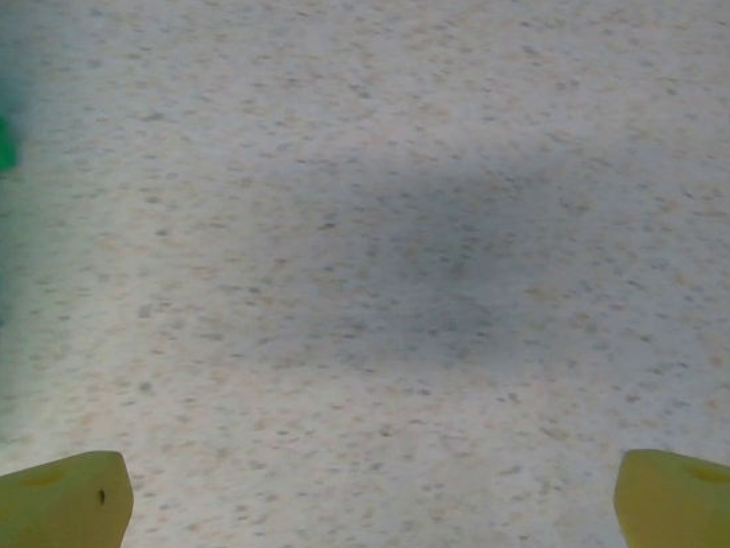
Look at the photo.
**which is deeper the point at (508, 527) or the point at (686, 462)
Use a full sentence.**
Between the point at (508, 527) and the point at (686, 462), the one lying at greater depth is the point at (508, 527).

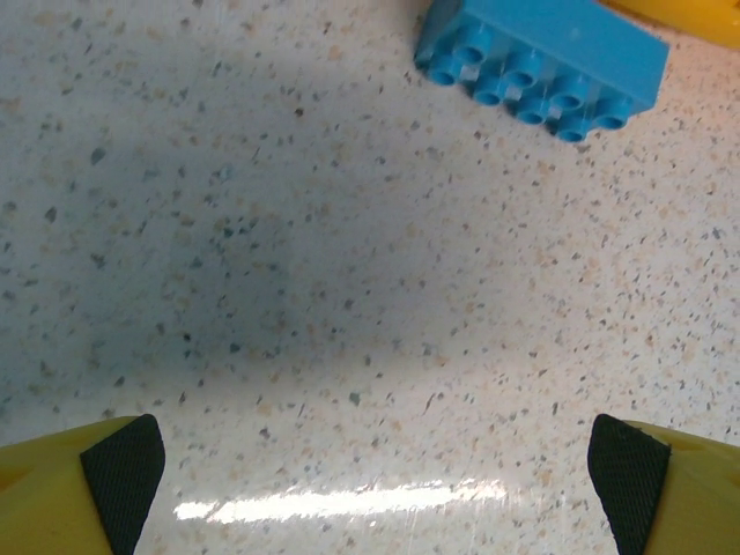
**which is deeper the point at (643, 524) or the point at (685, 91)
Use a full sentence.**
Between the point at (643, 524) and the point at (685, 91), the one lying at greater depth is the point at (685, 91).

